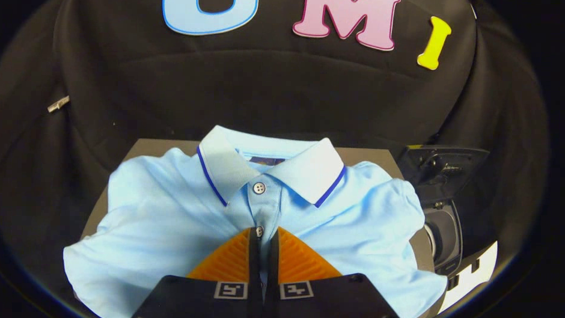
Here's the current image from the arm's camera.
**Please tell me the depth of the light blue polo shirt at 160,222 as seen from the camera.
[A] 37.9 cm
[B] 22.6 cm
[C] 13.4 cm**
[C] 13.4 cm

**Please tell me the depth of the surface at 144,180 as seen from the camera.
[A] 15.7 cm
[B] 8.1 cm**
[A] 15.7 cm

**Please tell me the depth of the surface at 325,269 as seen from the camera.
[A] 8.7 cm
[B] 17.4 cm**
[A] 8.7 cm

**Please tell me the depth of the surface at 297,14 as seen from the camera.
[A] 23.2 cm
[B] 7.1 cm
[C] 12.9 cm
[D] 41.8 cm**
[D] 41.8 cm

